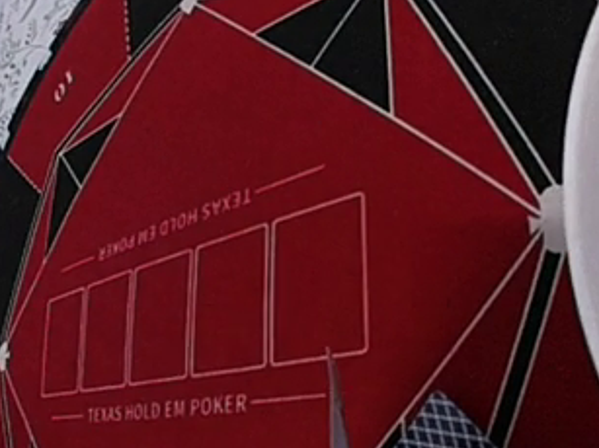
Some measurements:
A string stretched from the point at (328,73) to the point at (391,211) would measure 5.8 cm.
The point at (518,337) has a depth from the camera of 14.3 cm.
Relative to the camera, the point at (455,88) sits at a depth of 17.5 cm.
